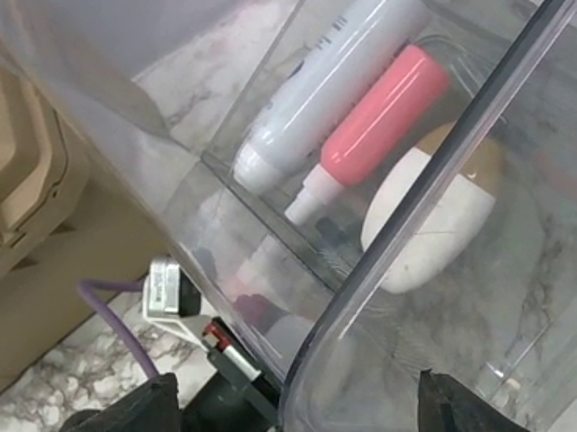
Distance from the claw tips to the white tube at [388, 13] is estimated at 28 cm.
